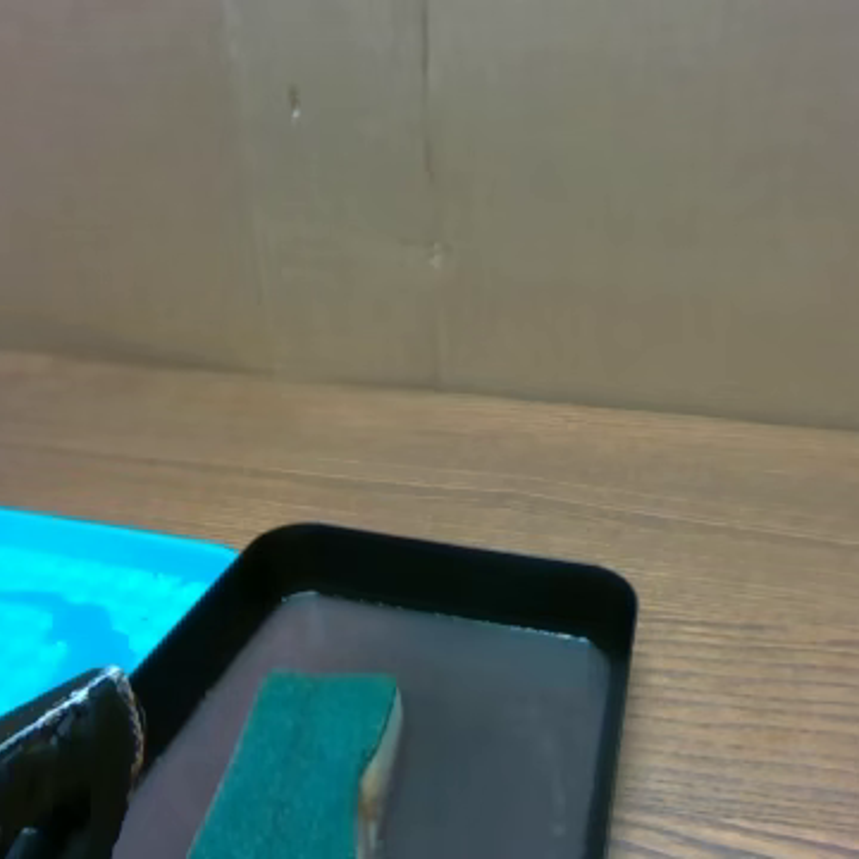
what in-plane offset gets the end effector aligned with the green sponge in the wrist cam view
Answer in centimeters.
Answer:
left by 6.8 cm; down by 14.8 cm
